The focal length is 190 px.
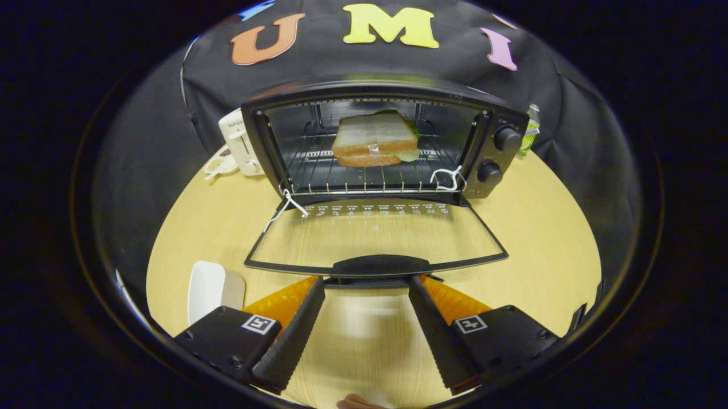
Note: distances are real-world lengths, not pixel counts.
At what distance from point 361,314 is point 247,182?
0.350m

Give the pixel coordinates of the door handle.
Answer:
(381, 265)

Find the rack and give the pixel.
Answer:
[364, 170]

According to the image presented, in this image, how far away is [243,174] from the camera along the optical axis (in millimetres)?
312

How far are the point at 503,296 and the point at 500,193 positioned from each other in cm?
22.3

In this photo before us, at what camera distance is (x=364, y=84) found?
0.399 ft

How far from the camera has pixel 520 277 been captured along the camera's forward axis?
0.181 meters

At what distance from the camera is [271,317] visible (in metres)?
0.077

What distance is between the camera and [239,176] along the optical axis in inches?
13.41

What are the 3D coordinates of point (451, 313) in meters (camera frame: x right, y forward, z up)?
(0.047, 0.082, -0.065)

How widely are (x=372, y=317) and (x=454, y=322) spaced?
0.121m

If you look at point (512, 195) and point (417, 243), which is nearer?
point (417, 243)

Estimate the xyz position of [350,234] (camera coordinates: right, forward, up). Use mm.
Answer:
(-23, 239, -34)

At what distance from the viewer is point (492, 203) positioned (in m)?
0.280

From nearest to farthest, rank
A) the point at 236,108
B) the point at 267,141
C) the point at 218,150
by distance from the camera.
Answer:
the point at 267,141, the point at 236,108, the point at 218,150

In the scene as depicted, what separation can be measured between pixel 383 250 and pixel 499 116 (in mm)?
228

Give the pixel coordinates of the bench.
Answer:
(546,227)

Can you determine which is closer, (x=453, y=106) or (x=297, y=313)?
(x=297, y=313)

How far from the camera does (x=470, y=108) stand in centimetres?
13.5

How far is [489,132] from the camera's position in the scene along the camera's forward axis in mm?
155
